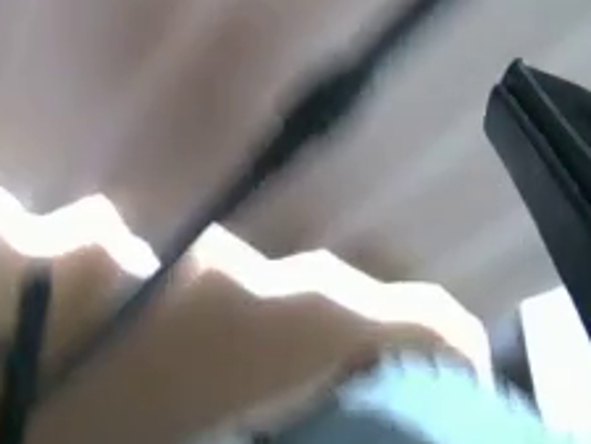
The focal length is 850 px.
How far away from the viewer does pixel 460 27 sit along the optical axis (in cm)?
82.6

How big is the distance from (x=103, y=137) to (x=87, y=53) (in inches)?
6.96

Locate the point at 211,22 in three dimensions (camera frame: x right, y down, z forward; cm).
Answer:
(-7.6, -18.2, 76.7)

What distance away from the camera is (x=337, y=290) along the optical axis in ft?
4.394

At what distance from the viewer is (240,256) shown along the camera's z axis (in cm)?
127.4

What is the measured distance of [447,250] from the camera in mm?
1278

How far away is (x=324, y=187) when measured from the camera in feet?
3.770

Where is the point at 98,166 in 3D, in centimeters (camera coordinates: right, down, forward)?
(-23.8, -6.5, 101.2)

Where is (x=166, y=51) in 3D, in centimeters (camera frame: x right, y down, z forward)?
(-12.3, -16.4, 80.5)

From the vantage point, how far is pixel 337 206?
1200mm

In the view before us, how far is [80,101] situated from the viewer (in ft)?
2.865

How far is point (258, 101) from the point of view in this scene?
0.895 meters

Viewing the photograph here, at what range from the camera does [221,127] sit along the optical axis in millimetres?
948
